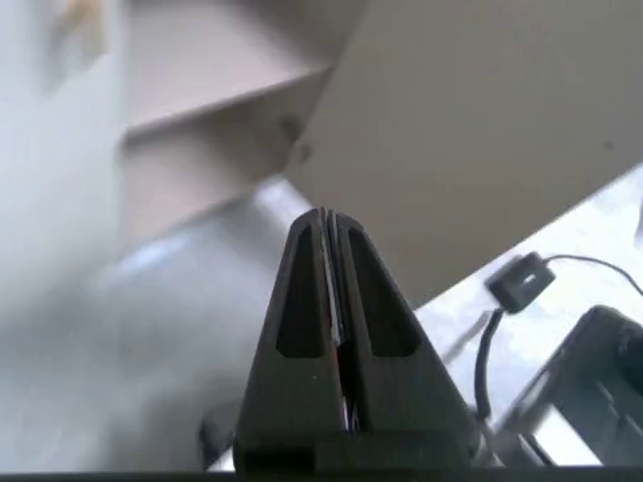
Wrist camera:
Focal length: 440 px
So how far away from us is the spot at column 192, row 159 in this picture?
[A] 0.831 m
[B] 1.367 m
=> [A]
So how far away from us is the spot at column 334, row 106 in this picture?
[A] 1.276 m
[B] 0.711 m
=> [B]
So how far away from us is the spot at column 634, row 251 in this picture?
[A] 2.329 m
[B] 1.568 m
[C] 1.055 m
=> [B]
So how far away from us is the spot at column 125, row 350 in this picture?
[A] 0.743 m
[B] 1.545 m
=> [A]
